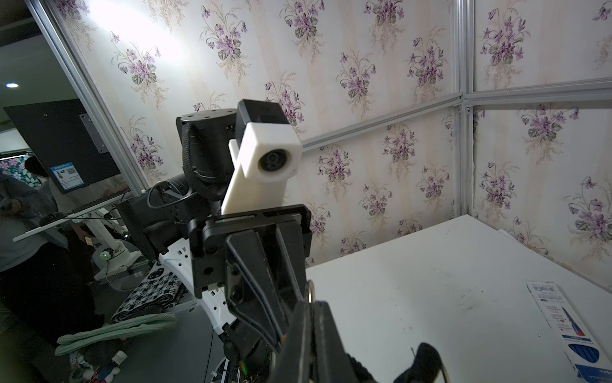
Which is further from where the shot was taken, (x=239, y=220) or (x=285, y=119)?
(x=239, y=220)

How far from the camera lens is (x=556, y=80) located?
46.4 centimetres

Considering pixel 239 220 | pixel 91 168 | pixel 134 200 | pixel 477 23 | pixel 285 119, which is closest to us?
pixel 285 119

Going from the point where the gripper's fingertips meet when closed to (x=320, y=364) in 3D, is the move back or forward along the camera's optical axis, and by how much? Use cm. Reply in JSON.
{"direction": "back", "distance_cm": 3.3}

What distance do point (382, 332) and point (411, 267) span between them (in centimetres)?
21.4

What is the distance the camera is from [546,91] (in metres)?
0.455

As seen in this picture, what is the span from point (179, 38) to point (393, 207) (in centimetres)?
80.2

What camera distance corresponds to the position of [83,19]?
0.514 meters

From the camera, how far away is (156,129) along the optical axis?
607 mm

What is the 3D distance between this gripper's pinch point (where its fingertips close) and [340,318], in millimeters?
527

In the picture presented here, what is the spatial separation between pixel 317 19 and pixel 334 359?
2.299 feet

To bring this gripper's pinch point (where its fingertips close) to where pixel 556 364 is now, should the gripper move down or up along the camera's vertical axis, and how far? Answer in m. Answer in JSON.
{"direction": "down", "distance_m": 0.225}

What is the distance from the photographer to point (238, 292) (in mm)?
151

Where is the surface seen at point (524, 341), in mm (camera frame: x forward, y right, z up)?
(401, 406, -266)

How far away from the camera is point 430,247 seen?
675 mm

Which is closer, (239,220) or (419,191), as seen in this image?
(239,220)

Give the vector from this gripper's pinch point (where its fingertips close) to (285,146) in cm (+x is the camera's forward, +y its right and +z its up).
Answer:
(2.5, -1.3, 7.4)

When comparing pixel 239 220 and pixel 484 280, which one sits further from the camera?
pixel 484 280

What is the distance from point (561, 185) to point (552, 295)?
0.238 m

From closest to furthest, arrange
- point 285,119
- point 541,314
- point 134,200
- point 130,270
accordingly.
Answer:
point 285,119, point 134,200, point 541,314, point 130,270

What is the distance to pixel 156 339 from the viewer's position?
2.104 feet

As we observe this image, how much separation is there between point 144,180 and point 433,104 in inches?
35.39

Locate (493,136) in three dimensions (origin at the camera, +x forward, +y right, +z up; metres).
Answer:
(0.645, 0.557, 0.151)

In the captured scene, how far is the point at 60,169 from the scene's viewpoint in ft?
2.009

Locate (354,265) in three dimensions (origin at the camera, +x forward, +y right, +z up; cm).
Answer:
(70.0, 15.1, -22.8)

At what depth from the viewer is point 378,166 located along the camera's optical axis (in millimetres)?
730

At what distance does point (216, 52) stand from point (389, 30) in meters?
0.481
